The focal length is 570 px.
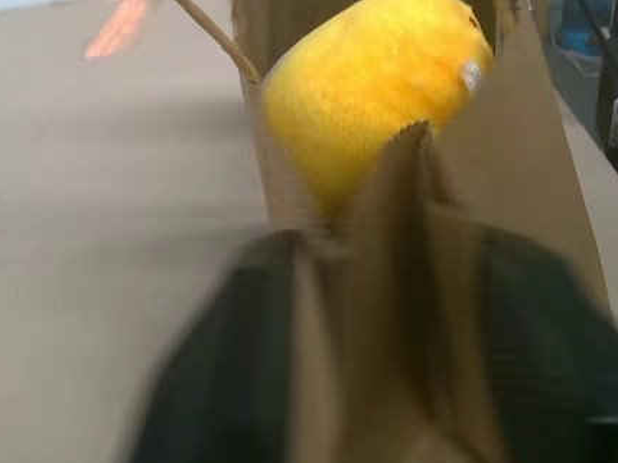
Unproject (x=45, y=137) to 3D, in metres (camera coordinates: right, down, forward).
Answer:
(-0.192, -0.069, 0.418)

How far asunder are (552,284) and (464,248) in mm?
17

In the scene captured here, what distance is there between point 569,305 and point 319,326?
34 millimetres

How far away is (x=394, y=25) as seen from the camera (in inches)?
6.01

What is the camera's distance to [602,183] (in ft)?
0.969

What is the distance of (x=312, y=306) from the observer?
8.2cm

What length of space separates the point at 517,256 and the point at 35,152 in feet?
1.310

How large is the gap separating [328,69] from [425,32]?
1.13 inches

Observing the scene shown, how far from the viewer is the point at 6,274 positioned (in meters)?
0.308

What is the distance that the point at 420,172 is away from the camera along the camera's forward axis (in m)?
0.098

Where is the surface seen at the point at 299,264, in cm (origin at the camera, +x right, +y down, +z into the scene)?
(-0.1, 0.5, 8.4)

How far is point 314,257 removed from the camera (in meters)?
0.087

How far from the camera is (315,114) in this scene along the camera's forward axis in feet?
0.483

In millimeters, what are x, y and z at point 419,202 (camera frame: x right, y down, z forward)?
(19, -5, 97)

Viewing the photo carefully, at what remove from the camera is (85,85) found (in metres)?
0.482

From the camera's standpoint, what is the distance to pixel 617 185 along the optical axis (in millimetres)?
294
